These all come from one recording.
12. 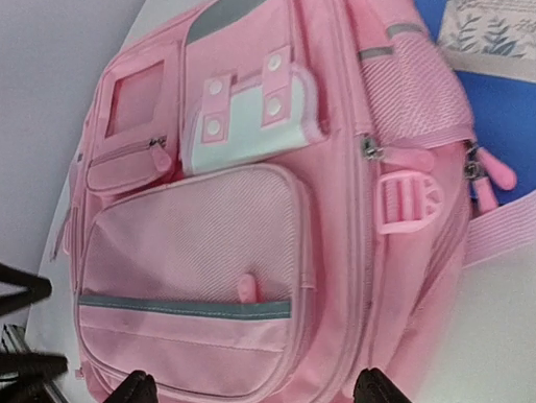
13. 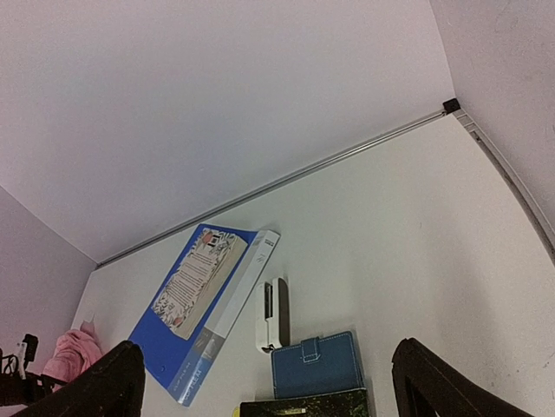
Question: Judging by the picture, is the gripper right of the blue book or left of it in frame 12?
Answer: Left.

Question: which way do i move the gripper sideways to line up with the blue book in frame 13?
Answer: Left.

